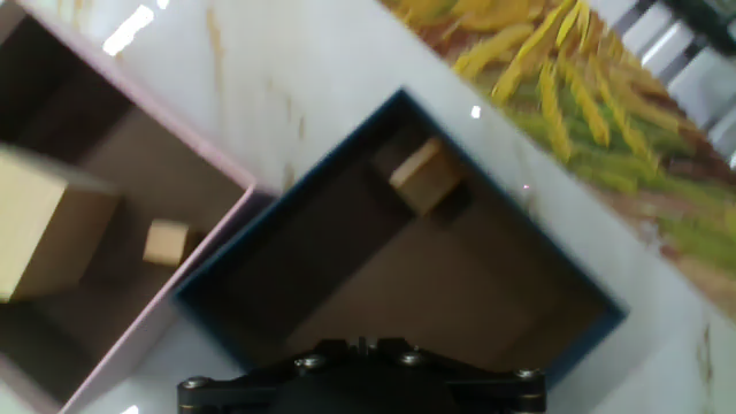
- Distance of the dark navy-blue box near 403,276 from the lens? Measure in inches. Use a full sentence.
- In camera coordinates, the dark navy-blue box near 403,276 has a depth of 12 in.
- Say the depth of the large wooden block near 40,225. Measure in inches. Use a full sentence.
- Measured from the camera, the large wooden block near 40,225 is 9 in away.
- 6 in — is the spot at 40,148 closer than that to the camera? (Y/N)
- N
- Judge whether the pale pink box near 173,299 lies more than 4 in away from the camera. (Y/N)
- Y
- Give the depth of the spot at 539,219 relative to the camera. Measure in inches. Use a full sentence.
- The spot at 539,219 appears at a camera distance of 12 in.
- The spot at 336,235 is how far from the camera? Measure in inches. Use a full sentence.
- Along the camera's viewing axis, the spot at 336,235 is 12 in out.
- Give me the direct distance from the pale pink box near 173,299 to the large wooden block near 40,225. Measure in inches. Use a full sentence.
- Measured point to point, the pale pink box near 173,299 and the large wooden block near 40,225 are 3 in apart.
